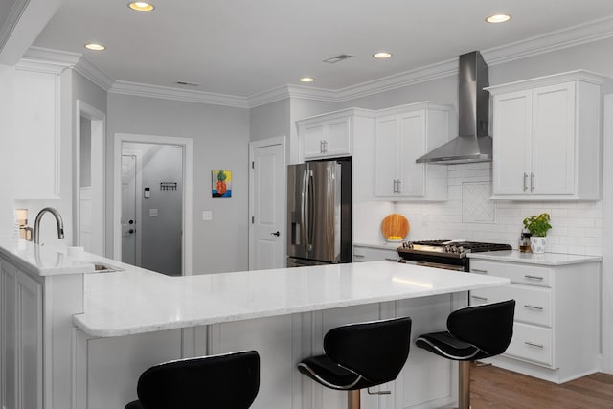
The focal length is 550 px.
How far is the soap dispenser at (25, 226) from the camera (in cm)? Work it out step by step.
Edge pixels: (21, 208), (28, 240)
Actual size ≈ 26.3 cm
Size in the image = √((28 - 21)² + (240 - 208)²) = 33 px
Distance from the camera = focal length × actual size / size in the image = 550 × 26.3 / 33 = 438.3 cm
